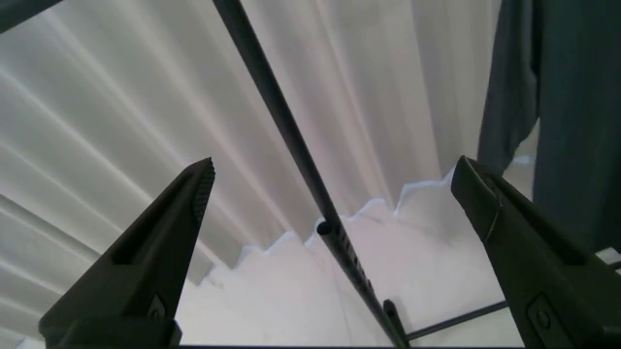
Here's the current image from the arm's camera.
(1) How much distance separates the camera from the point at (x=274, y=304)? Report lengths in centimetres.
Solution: 126.1
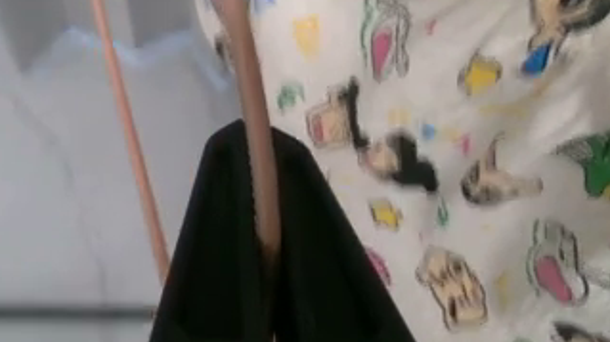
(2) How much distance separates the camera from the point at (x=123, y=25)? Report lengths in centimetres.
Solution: 120.1
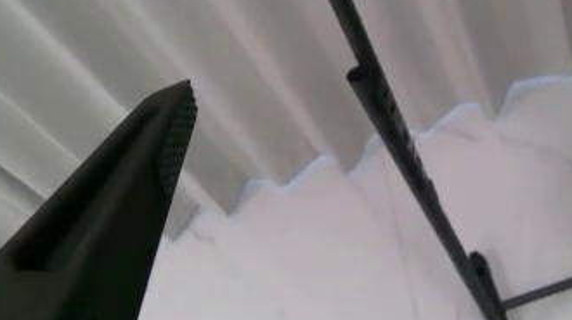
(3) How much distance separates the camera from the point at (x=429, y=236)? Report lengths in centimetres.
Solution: 130.1
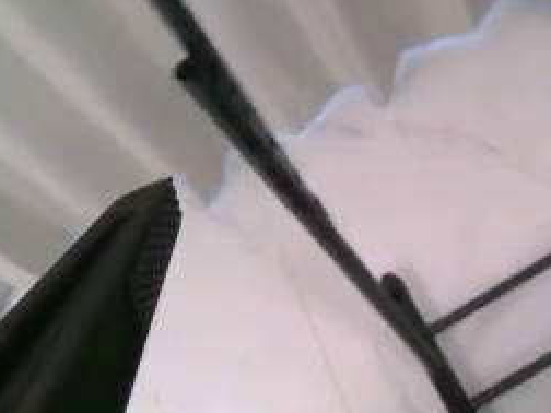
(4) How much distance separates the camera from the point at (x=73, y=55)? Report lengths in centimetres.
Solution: 124.9
